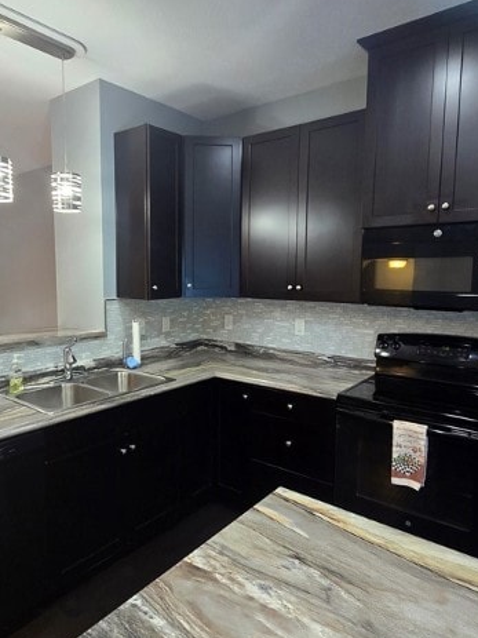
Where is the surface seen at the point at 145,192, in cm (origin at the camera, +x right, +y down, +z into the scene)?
(-58, -77, 256)

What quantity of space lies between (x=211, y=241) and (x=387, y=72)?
1.35 m

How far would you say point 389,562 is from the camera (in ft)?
3.00

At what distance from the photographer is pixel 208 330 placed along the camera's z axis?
3501 millimetres

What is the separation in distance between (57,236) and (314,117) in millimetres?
1928

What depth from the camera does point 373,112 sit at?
2.24 meters

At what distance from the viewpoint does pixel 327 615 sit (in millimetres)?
767

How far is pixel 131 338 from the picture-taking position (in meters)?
2.85

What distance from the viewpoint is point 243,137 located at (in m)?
2.92

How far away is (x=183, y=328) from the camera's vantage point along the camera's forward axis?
331cm

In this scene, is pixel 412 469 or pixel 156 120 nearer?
pixel 412 469

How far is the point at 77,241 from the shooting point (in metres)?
2.81

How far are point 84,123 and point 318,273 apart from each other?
177 centimetres

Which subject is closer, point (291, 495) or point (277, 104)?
point (291, 495)

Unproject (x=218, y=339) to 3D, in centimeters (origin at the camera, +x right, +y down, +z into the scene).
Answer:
(-19, 17, 345)

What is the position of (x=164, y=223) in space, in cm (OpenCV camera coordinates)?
(-48, -60, 267)

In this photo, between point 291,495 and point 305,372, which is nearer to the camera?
point 291,495

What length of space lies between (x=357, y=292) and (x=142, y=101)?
189cm

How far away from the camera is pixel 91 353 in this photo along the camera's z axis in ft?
8.66

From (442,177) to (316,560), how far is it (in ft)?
6.03

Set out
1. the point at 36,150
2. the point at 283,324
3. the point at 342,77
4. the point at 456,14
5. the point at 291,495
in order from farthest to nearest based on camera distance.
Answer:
the point at 36,150 → the point at 283,324 → the point at 342,77 → the point at 456,14 → the point at 291,495

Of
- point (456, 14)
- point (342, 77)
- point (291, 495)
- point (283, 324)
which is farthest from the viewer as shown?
point (283, 324)

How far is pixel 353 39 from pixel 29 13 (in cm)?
154
